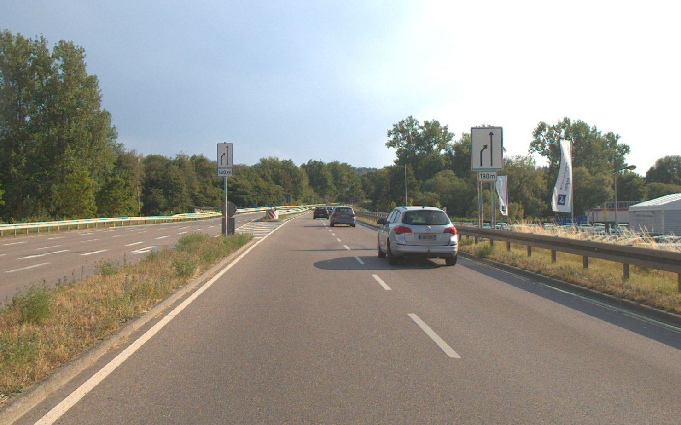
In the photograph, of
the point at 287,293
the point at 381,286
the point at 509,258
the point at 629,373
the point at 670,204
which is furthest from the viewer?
the point at 670,204

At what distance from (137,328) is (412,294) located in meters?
5.44

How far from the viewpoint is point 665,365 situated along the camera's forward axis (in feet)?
23.8

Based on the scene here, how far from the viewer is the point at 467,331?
9.11m

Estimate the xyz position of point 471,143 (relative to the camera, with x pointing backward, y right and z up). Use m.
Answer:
(-28.85, 5.09, 2.55)

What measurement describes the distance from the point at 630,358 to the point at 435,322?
110 inches

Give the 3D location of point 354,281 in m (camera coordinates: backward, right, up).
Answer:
(-14.91, 0.29, -1.32)

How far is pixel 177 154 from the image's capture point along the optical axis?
28.5 m

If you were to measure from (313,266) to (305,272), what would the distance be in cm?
152

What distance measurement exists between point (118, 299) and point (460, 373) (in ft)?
17.8

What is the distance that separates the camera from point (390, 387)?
21.1 feet

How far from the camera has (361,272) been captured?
1692cm

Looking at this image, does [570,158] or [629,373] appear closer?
[629,373]

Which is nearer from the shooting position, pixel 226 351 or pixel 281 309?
pixel 226 351

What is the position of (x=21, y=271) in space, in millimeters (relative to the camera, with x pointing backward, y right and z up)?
(-18429, -7912, -1396)

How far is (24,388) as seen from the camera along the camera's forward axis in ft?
18.7

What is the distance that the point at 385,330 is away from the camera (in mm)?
9170

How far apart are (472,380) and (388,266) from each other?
478 inches

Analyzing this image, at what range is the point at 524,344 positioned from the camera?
831 centimetres

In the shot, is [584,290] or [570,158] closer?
[584,290]

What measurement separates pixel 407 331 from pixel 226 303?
3.54m

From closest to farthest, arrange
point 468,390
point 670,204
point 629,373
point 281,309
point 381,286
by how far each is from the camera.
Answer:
point 468,390 < point 629,373 < point 281,309 < point 381,286 < point 670,204

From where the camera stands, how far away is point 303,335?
8.79 meters
